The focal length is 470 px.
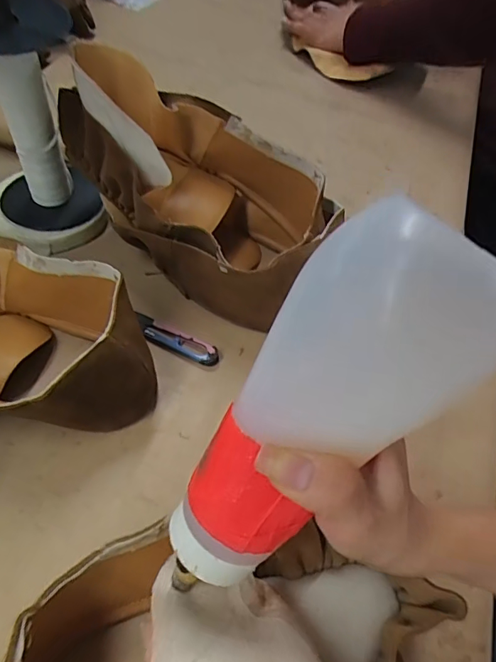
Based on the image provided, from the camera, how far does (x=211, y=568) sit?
0.659ft

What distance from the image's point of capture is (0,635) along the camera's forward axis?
27.2cm

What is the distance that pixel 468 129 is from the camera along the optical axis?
66.6cm

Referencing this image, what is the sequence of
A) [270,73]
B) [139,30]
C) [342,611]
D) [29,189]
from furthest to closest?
[139,30] → [270,73] → [29,189] → [342,611]

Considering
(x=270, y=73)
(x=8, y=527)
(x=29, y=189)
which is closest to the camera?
(x=8, y=527)

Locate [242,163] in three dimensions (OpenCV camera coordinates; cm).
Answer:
(-0.5, -15.2, 42.9)

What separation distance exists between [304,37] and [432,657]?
2.457ft

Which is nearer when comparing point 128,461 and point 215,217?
point 128,461

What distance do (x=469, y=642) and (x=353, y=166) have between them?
46.3 centimetres

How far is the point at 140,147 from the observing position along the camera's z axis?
0.368m

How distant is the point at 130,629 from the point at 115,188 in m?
0.321

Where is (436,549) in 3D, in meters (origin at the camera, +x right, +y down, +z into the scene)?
(0.094, 0.109, 0.235)

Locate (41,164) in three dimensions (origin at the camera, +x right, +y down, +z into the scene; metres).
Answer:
(-0.187, -0.150, 0.427)

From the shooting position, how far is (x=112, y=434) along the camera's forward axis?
1.165 ft

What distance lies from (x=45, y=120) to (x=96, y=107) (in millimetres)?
64

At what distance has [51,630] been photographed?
26.1cm

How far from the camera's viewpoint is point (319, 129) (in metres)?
0.577

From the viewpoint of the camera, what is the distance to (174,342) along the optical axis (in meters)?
0.404

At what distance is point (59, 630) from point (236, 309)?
25.3 centimetres

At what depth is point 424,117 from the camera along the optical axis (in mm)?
657

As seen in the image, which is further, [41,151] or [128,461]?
[41,151]

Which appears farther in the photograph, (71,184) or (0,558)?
(71,184)

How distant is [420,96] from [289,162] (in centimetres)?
37.2
